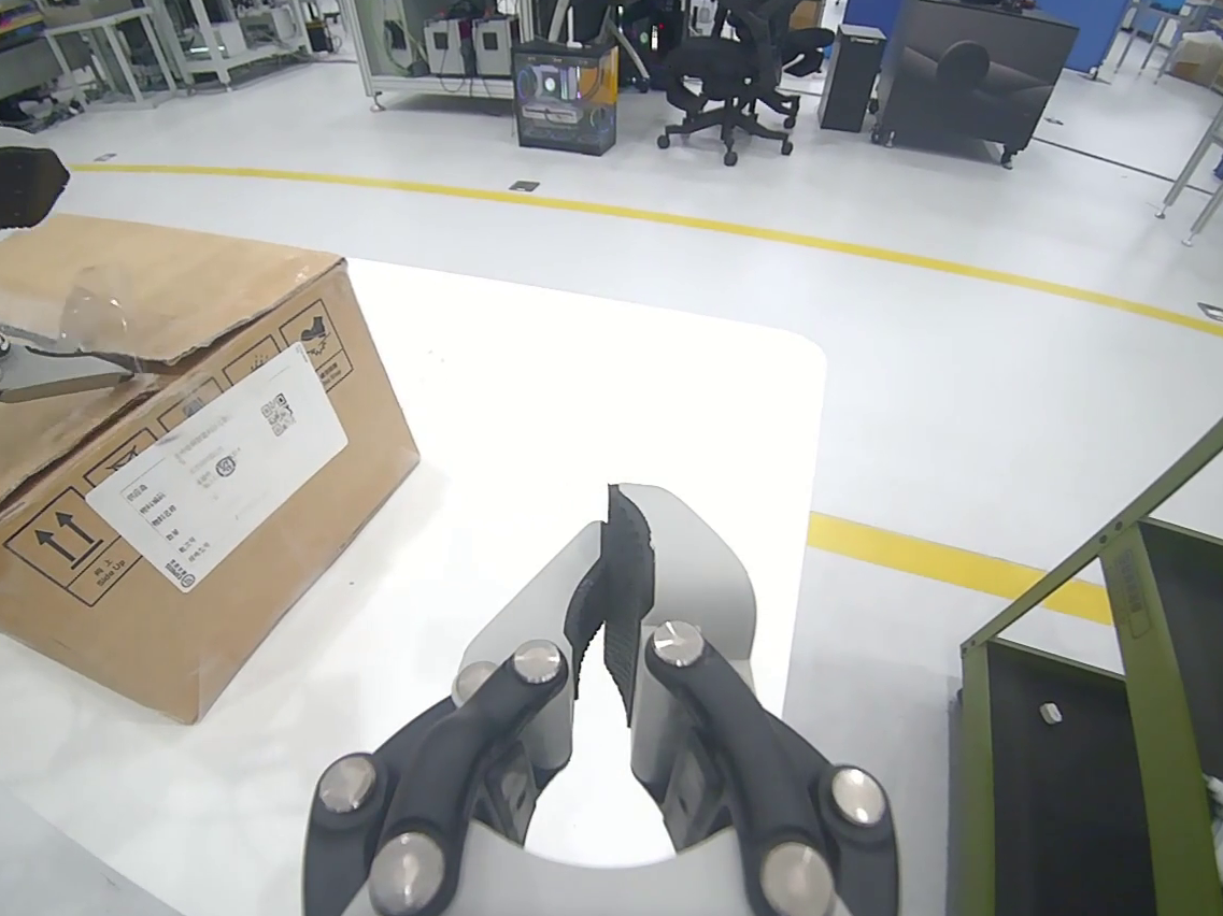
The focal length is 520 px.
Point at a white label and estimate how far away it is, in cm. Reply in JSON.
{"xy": [196, 491], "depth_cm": 26.0}
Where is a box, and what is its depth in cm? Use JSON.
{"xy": [272, 428], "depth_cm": 29.0}
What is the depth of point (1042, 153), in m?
2.861
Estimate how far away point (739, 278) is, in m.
1.834
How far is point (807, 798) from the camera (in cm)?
6.9
